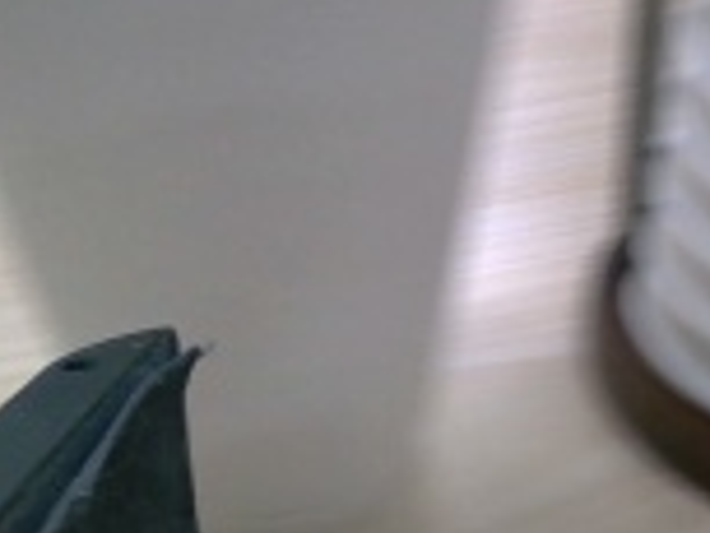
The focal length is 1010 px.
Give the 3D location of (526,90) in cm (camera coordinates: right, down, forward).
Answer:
(5.6, -5.6, 32.3)

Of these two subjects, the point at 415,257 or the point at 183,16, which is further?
the point at 415,257

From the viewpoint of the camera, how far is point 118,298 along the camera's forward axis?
0.14 metres

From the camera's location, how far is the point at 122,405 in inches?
3.37

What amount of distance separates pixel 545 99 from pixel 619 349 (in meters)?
0.14

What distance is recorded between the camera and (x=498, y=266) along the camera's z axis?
24.2 cm

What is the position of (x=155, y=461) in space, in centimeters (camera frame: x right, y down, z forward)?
(-1.7, 1.7, 8.9)

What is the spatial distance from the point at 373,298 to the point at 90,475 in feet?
0.24

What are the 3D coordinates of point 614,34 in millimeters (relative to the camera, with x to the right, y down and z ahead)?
(95, -84, 362)

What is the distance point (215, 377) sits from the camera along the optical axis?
14.8 centimetres

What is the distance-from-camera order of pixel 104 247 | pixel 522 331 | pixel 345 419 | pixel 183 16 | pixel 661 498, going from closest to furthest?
pixel 183 16 < pixel 104 247 < pixel 345 419 < pixel 661 498 < pixel 522 331

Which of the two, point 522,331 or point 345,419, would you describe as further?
point 522,331

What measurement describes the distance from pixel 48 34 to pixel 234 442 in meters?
0.07

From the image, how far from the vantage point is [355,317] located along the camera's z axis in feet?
0.48

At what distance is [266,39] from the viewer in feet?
0.38

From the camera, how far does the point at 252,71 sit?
118 millimetres

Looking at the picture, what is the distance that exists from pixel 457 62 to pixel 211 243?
0.04 metres

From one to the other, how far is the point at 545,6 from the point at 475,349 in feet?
0.68

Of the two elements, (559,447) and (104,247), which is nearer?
(104,247)

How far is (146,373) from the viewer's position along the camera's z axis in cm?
9.2

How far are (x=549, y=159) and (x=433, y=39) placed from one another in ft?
0.55

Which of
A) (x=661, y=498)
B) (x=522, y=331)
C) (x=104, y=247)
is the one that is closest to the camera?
(x=104, y=247)

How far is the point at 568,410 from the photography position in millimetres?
200
